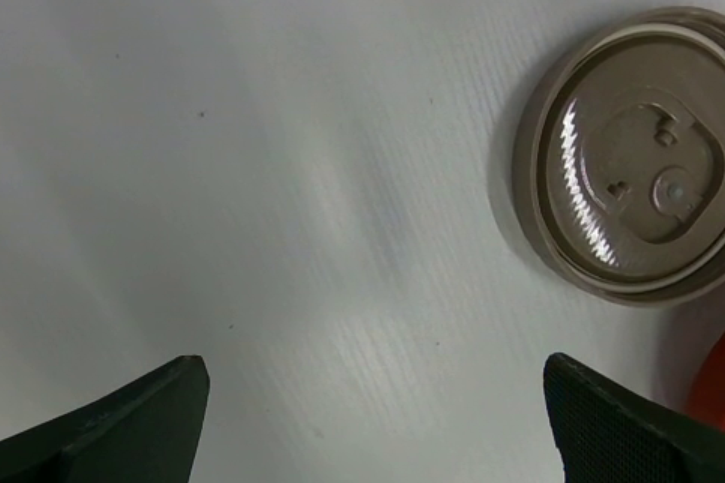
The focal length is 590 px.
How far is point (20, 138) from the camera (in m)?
0.20
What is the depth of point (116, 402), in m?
0.11
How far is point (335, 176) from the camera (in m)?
0.22
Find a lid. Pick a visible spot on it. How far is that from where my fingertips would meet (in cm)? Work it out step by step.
Where the fingertips would meet: pixel (370, 370), depth ≈ 14.9 cm
Lid: pixel (656, 137), depth ≈ 23.7 cm
Ahead = object depth - fingertip depth = 23.7 - 14.9 = 8.8 cm
Right of the fingertips ≈ 11.7 cm
Down from the fingertips ≈ -8.3 cm
Distance = √(ahead² + right² + down²) = √(8.8² + 11.7² + (-8.3)²) = 16.8 cm
